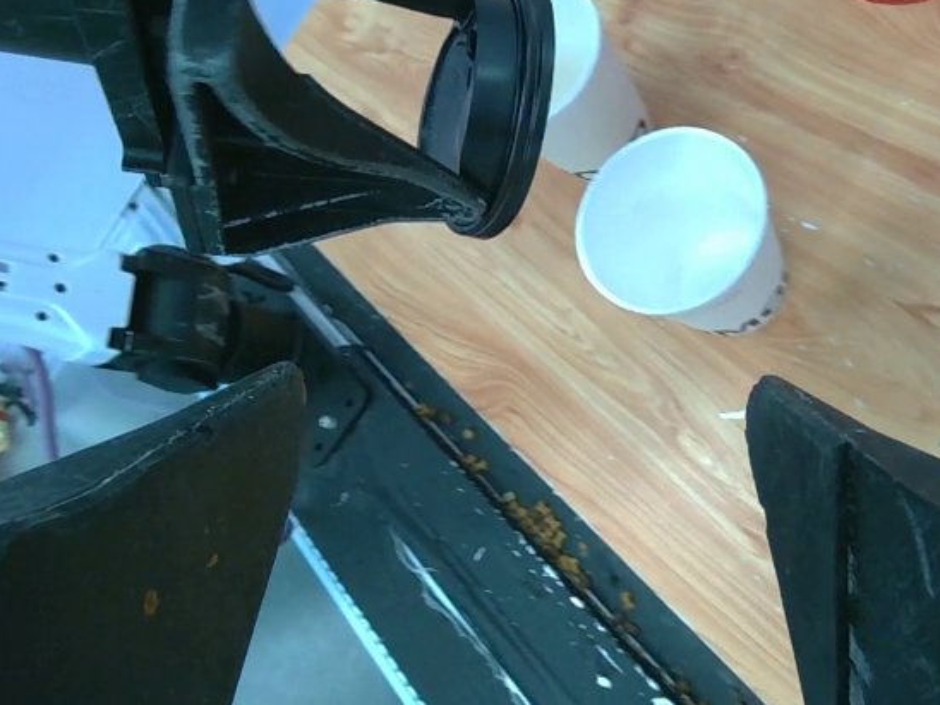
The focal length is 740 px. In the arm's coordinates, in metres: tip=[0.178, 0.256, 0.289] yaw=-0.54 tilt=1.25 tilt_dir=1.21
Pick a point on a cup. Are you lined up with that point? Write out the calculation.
Cup: at (680, 253)
Spot straight below the gripper: (794, 478)
Gap right in the image ≈ -0.029 m
Gap up in the image ≈ 0.104 m
Image right, in the arm's axes = (cos(yaw), sin(yaw)) = (cos(-0.54), sin(-0.54)) = (0.858, -0.514)
Image up, in the arm's axes = (-sin(yaw), cos(yaw)) = (0.514, 0.858)
Move = gap right × image right + gap up × image up = -0.029 × (0.858, -0.514) + 0.104 × (0.514, 0.858) = (0.029, 0.104) m
Goal = tip + move = (0.178, 0.256) + (0.029, 0.104) = (0.207, 0.360) m
Distance to move = √(0.029² + 0.104²) = 0.108 m
Lined up (within 0.02 m)? 0.108 ≥ 0.02, so no
